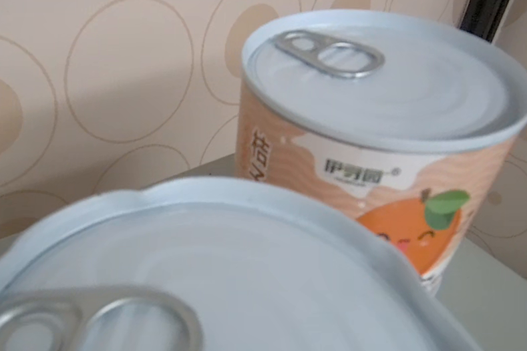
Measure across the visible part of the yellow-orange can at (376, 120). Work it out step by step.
True size: about 7.4 cm
Edge pixels: (244, 47), (492, 184)
Size in pixels = sqrt((492 - 244)^2 + (184 - 47)^2) = 283 px
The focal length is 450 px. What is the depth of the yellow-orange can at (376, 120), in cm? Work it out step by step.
Distance = focal length * true size / size in pixels = 450 * 7.4 / 283 = 11.8 cm
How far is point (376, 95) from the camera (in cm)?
11.5
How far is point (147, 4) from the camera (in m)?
0.308
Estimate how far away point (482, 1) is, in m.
0.499
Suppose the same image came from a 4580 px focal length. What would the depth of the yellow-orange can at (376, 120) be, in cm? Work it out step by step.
Distance = focal length * true size / size in pixels = 4580 * 7.4 / 283 = 119.8 cm
